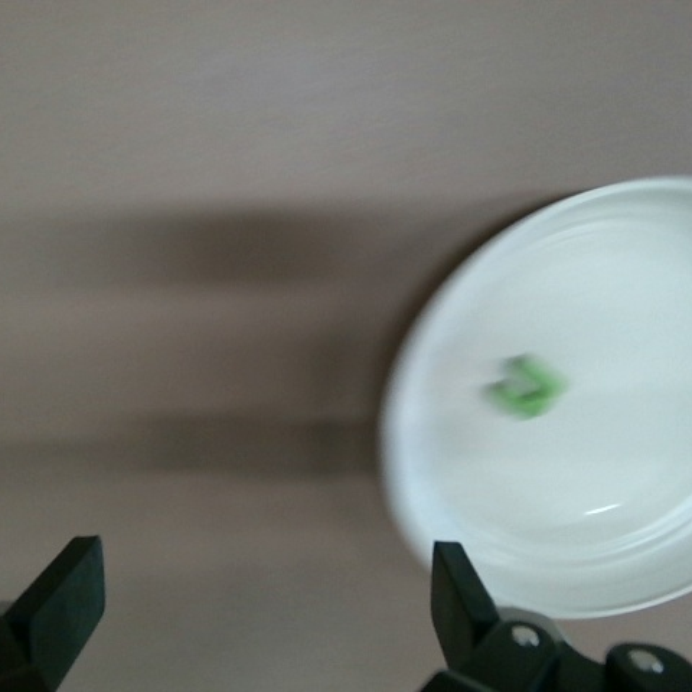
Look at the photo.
measured fingertip distance to the beige plate located at x=650, y=555: 0.207 meters
